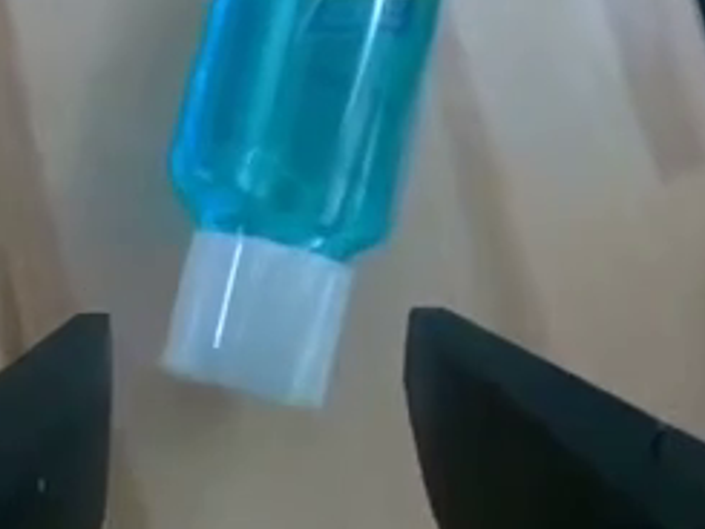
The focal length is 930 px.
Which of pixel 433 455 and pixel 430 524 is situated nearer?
pixel 433 455

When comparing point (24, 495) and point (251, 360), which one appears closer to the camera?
point (24, 495)

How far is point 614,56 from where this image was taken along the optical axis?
172mm

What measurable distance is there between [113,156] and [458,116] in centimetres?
5.9

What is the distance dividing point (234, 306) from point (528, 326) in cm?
5.9

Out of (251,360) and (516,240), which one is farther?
(516,240)

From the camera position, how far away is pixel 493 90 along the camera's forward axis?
15.9 cm

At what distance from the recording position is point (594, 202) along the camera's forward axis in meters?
0.169

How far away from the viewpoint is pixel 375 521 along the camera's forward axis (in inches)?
5.83

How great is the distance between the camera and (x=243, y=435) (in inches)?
5.40

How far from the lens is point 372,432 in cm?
14.8

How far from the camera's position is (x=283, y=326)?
0.401 feet

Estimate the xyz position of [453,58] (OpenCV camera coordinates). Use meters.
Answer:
(0.016, -0.034, 0.155)

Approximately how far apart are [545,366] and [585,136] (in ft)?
0.282

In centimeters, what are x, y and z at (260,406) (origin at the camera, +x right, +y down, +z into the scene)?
(-1.4, 2.1, 13.8)

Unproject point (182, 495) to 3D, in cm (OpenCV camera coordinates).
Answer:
(-2.4, 3.2, 13.3)

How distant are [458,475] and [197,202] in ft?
0.161

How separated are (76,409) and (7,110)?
0.191 ft

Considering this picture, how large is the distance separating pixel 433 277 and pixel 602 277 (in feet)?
0.112

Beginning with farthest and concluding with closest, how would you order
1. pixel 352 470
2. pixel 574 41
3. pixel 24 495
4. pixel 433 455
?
pixel 574 41 > pixel 352 470 > pixel 433 455 > pixel 24 495

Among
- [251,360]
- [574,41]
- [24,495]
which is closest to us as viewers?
[24,495]

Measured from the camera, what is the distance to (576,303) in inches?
6.58

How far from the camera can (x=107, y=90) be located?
12.6cm
